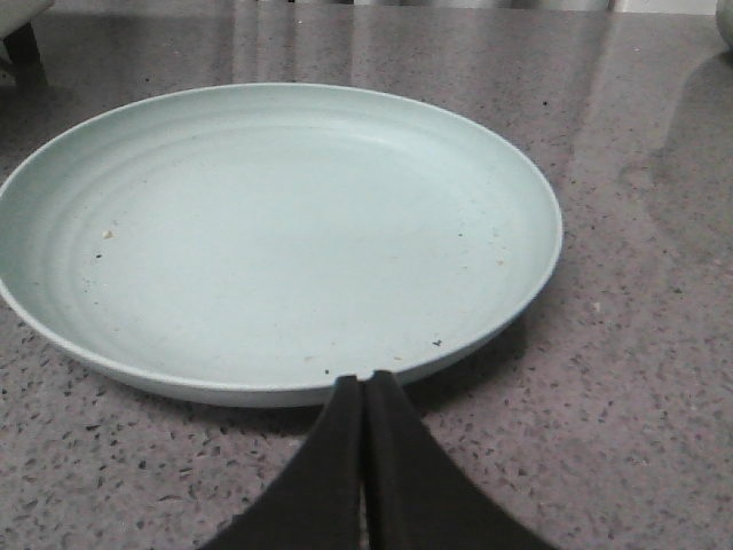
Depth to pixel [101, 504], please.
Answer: 144 millimetres
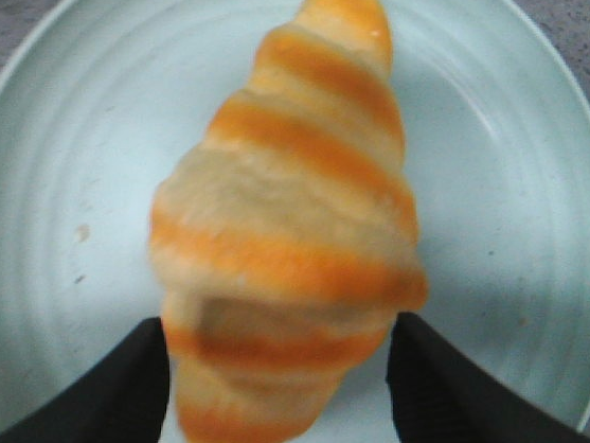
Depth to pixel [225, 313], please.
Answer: 126 millimetres
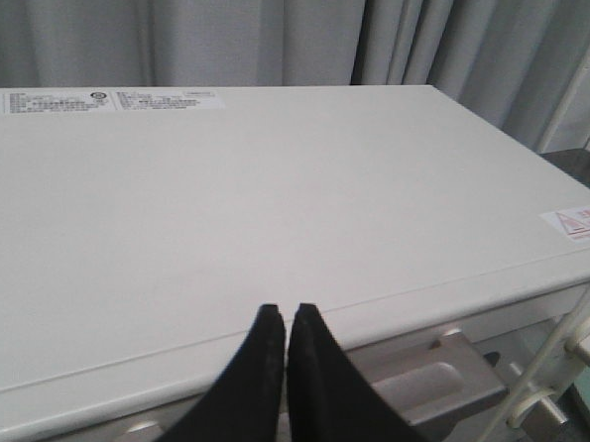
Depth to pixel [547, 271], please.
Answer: 219 millimetres
